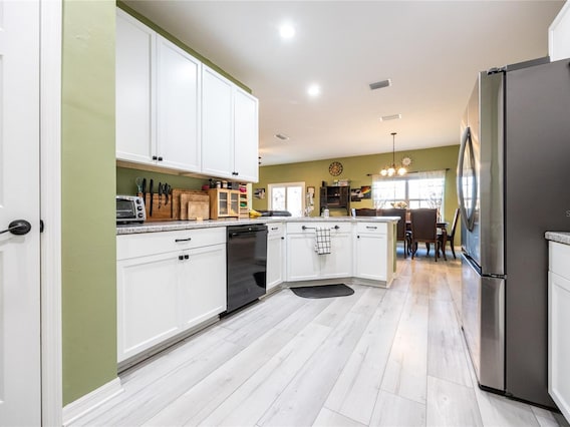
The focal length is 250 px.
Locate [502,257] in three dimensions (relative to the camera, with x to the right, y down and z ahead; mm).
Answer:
(1138, 229, 1318)

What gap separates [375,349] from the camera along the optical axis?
176 cm

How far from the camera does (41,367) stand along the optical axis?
104 centimetres

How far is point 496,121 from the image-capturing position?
4.37 feet

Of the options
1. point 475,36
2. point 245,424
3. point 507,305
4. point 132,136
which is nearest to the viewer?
point 245,424

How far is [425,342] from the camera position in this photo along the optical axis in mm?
1869

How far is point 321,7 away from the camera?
1.96 metres

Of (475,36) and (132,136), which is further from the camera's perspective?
(475,36)

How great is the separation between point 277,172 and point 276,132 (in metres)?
3.86

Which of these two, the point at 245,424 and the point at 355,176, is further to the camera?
the point at 355,176

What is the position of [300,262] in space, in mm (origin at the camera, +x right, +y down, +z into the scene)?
(192, 617, 3137)

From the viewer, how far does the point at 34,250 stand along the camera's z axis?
3.34ft

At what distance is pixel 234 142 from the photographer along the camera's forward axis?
277cm

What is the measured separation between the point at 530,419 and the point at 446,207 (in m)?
6.32

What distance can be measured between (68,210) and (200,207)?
55.1 inches

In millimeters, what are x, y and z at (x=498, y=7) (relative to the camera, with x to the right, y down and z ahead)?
(1681, -1628, 1984)

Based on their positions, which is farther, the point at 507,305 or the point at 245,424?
the point at 507,305

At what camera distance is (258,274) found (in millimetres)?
2540

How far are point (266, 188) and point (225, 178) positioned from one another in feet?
21.4

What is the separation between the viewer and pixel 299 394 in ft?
4.31

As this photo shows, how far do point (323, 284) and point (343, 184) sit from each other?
16.4ft

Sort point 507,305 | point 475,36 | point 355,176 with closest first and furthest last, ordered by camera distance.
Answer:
point 507,305
point 475,36
point 355,176

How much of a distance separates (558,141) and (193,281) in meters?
2.27
